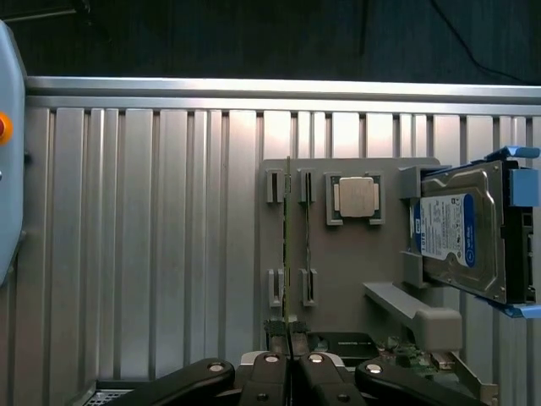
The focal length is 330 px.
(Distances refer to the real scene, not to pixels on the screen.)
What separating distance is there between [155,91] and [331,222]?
0.25m

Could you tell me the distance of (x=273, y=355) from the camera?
112 mm

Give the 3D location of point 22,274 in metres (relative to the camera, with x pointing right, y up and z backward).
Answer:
(-0.281, -0.077, -0.373)

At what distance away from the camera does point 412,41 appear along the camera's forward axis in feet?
4.22

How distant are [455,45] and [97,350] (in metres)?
1.53

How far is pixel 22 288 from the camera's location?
37.3 centimetres

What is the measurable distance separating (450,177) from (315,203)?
137mm

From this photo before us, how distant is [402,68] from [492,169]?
120.8 cm

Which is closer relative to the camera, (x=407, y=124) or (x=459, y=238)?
(x=459, y=238)

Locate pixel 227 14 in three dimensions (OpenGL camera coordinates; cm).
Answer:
(-16.0, 73.0, -125.6)

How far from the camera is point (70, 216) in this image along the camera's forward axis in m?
0.38

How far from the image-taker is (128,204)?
37.9 cm

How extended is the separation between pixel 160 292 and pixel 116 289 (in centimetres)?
5.0

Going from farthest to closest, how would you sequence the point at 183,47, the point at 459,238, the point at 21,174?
the point at 183,47 → the point at 21,174 → the point at 459,238

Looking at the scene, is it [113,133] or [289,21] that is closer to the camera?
[113,133]

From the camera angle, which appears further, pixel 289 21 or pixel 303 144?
pixel 289 21

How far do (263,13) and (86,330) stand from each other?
1.26 meters

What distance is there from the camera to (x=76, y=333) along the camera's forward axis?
37.4 cm

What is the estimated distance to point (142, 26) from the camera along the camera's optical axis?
1.24 metres

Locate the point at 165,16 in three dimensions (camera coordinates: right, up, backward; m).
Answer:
(-0.394, 0.718, -1.243)

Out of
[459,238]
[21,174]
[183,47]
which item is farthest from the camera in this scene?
[183,47]

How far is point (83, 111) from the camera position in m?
0.38

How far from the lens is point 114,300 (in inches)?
14.79
